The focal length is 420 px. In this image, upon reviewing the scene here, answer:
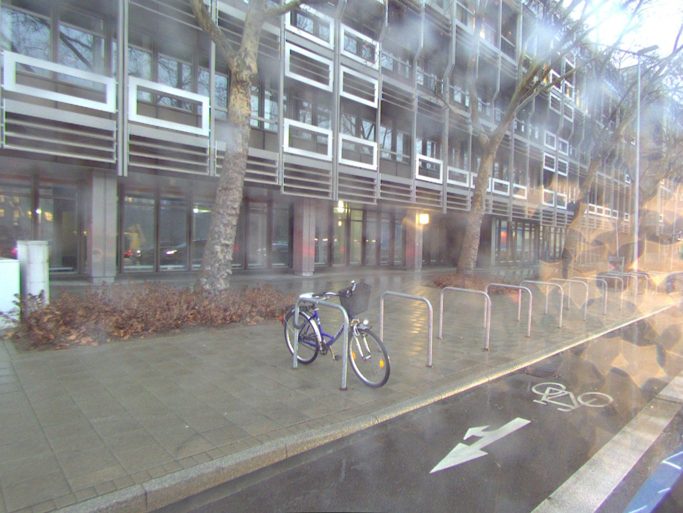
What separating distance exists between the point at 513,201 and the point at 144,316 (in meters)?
24.3

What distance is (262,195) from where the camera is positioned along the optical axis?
703 inches

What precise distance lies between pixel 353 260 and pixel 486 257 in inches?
377

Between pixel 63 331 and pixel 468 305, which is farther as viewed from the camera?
pixel 468 305

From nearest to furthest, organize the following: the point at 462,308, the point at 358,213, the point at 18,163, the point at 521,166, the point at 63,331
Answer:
the point at 63,331 < the point at 462,308 < the point at 18,163 < the point at 358,213 < the point at 521,166

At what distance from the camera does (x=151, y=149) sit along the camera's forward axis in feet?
40.3

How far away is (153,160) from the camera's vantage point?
40.6ft

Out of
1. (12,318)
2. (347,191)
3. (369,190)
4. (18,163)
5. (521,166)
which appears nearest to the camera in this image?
(12,318)

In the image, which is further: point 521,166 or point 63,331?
point 521,166

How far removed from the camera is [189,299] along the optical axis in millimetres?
7945

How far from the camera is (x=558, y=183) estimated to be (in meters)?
31.4

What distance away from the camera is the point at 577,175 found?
37.1m

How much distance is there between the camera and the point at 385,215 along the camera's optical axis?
2664cm

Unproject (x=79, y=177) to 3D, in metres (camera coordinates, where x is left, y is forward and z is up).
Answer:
(8.57, 13.71, 2.47)

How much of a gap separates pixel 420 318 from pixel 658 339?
4.16 meters

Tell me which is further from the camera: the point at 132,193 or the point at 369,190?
the point at 369,190

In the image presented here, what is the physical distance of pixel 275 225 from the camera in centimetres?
2334

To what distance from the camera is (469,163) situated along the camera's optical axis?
22824 millimetres

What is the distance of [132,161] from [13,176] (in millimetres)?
4748

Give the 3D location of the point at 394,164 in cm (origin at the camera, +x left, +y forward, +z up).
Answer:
(-252, 2005, 419)

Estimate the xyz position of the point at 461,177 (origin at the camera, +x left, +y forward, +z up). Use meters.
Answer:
(-6.76, 24.03, 4.33)

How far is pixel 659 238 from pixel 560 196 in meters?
25.3

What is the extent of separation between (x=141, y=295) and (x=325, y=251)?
15002 mm
